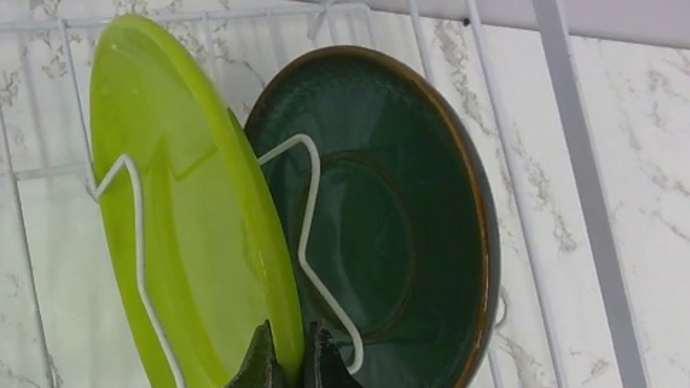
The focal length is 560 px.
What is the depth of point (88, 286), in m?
0.241
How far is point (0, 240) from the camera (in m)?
0.233
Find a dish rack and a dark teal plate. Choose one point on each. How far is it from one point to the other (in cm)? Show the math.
Dish rack: pixel (326, 20), depth ~ 28.6 cm
Dark teal plate: pixel (406, 233), depth ~ 17.4 cm
Offset across the image ~ 11.8 cm
Depth offset = 28.6 - 17.4 = 11.2 cm
Straight-line distance = sqrt(offset across the image**2 + depth offset**2) = sqrt(11.8**2 + 11.2**2) = 16.3 cm
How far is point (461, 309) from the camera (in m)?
0.158
